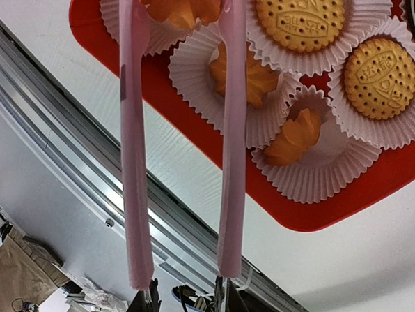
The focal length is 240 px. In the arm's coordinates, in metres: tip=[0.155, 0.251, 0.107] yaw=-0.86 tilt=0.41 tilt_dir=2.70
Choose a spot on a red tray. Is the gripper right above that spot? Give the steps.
Red tray: pixel (377, 188)
Where the gripper would land: (240, 153)
Offset right in the image ≈ 0.084 m
Offset up in the image ≈ 0.030 m (measured parallel to the ground, though from here the point appears below the landing spot)
Image right, in the arm's axes = (cos(yaw), sin(yaw)) = (cos(-0.86), sin(-0.86)) = (0.652, -0.758)
Image up, in the arm's axes = (-sin(yaw), cos(yaw)) = (0.758, 0.652)
Move = offset right × image right + offset up × image up = 0.084 × (0.652, -0.758) + 0.030 × (0.758, 0.652) = (0.078, -0.044) m
Goal = tip + move = (0.155, 0.251) + (0.078, -0.044) = (0.233, 0.207) m
Distance to move = √(0.078² + (-0.044)²) = 0.090 m
Lined up (within 0.02 m)? 0.090 ≥ 0.02, so no
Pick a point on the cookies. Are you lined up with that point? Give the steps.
Cookies: pixel (302, 21)
Where the gripper would land: (240, 153)
Offset right in the image ≈ 0.029 m
Offset up in the image ≈ 0.100 m
Image right, in the arm's axes = (cos(yaw), sin(yaw)) = (cos(-0.86), sin(-0.86)) = (0.652, -0.758)
Image up, in the arm's axes = (-sin(yaw), cos(yaw)) = (0.758, 0.652)
Move = offset right × image right + offset up × image up = 0.029 × (0.652, -0.758) + 0.100 × (0.758, 0.652) = (0.095, 0.043) m
Goal = tip + move = (0.155, 0.251) + (0.095, 0.043) = (0.250, 0.294) m
Distance to move = √(0.095² + 0.043²) = 0.104 m
Lined up (within 0.02 m)? 0.104 ≥ 0.02, so no
